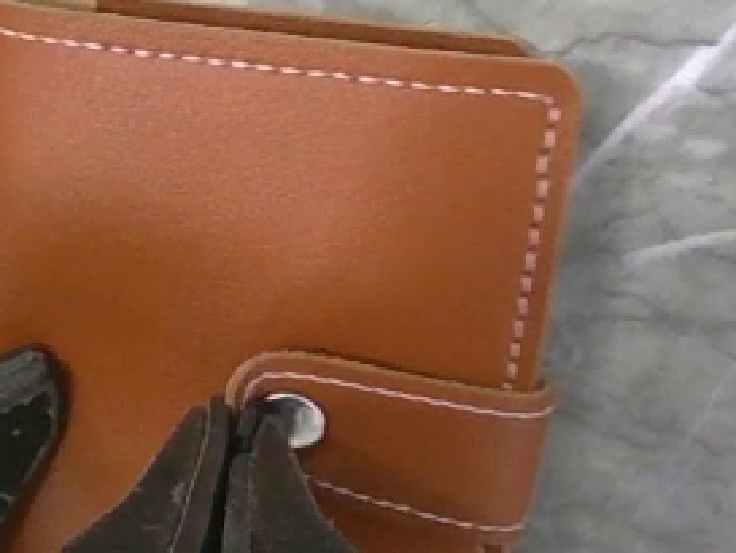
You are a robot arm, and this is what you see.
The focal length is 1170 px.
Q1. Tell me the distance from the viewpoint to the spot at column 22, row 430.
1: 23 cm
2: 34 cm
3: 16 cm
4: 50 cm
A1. 3

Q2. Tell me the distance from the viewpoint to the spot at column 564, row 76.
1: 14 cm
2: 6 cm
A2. 1

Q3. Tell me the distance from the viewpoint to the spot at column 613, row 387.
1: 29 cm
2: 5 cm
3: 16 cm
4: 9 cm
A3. 3

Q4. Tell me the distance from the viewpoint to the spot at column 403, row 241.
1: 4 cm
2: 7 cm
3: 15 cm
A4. 3

